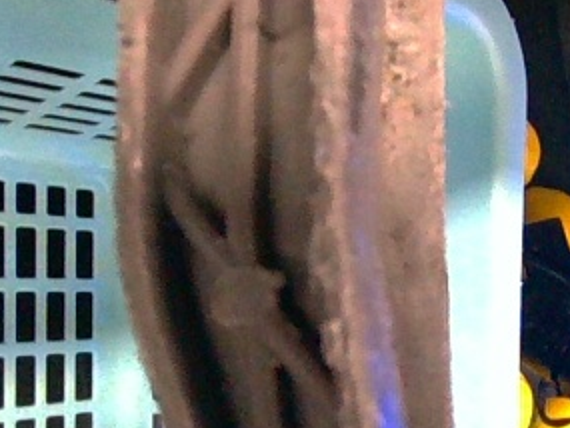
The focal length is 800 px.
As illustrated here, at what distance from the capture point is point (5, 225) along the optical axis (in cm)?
33.6

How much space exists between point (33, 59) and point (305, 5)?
196 mm

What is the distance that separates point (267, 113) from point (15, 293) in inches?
11.38

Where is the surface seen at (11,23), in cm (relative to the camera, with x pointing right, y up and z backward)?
(-7.3, 5.0, -22.6)

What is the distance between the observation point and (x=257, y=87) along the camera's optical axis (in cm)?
7.3

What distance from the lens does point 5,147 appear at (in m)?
0.34

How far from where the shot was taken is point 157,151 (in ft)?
0.25

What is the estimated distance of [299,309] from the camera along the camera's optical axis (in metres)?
0.07

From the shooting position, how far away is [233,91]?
74mm

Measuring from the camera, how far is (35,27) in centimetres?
22.8

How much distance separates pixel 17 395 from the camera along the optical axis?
334mm

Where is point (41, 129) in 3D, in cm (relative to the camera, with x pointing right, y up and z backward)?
(-9.6, 3.3, -32.7)

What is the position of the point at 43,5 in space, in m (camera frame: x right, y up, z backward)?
(-0.061, 0.053, -0.215)

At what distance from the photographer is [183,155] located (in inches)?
3.00
